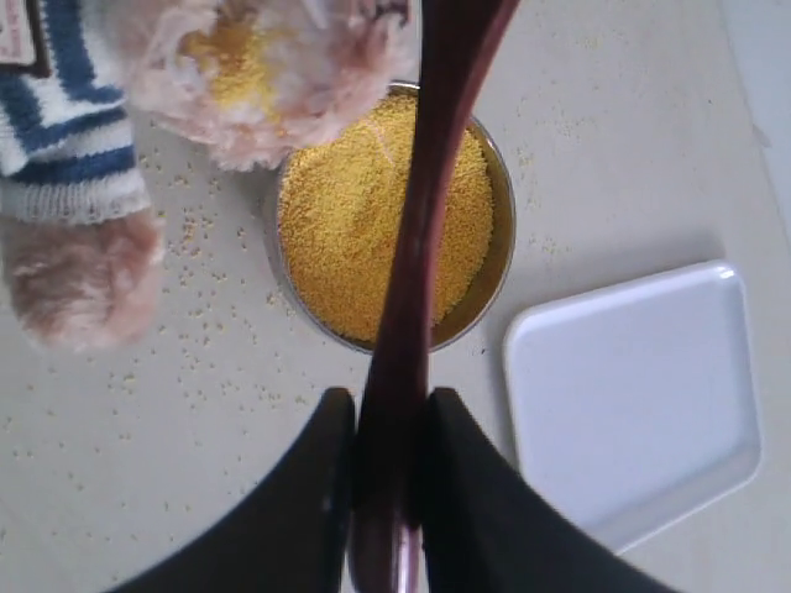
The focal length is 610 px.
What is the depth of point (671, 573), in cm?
49.4
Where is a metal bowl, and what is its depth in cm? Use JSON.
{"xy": [462, 318], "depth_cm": 33.2}
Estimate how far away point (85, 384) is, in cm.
29.8
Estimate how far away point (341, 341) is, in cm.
29.1
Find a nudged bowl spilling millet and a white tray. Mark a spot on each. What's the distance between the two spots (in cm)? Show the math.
Nudged bowl spilling millet: at (344, 185), depth ≈ 30.9 cm
White tray: at (635, 414), depth ≈ 47.6 cm
Gap in the image plane ≈ 26.4 cm
Depth gap = 47.6 − 30.9 = 16.7 cm
Distance = √(gap in the image plane² + depth gap²) = √(26.4² + 16.7²) = 31.2 cm
